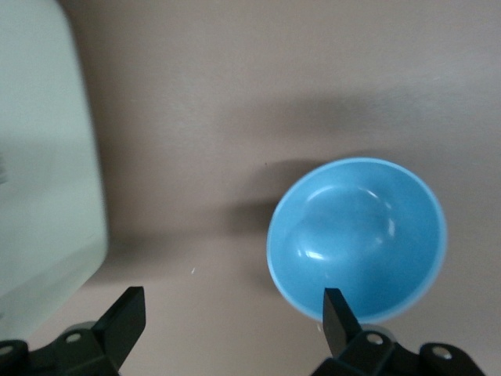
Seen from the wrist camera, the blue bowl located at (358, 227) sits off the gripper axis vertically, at 2.1cm up.
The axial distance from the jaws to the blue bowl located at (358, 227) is 10.8cm.
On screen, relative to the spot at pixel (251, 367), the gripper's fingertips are higher.
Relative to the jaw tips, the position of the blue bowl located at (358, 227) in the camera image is higher.
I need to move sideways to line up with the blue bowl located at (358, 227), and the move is 10.4cm to the right.
